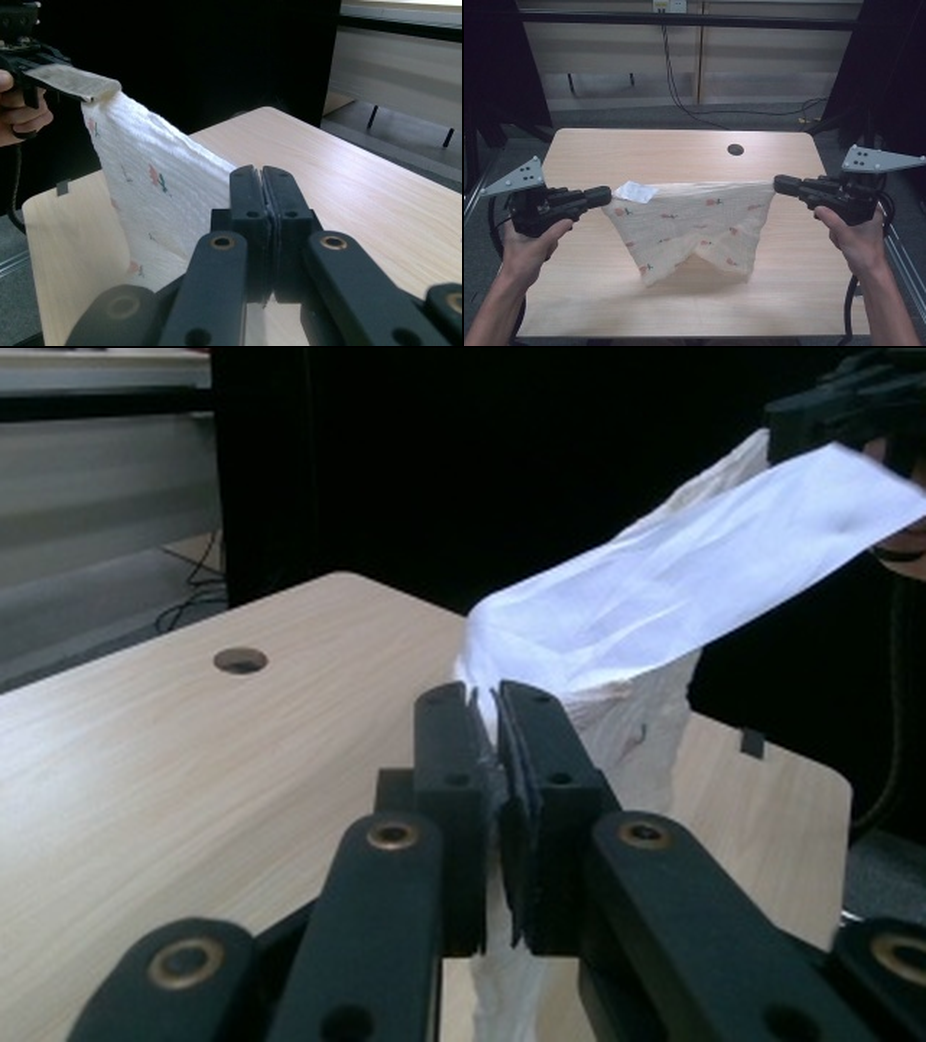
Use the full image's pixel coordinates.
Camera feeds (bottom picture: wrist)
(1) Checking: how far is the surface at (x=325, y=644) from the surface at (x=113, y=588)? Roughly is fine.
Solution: 1.58 m
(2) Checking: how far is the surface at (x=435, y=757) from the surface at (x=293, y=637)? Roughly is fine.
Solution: 0.57 m
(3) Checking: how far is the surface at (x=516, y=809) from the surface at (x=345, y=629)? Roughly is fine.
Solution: 0.60 m
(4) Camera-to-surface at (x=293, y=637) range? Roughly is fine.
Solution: 0.63 m
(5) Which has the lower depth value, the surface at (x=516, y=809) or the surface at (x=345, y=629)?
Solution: the surface at (x=516, y=809)
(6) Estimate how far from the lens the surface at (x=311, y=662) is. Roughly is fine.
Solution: 0.60 m
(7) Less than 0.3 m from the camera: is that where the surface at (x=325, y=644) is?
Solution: no
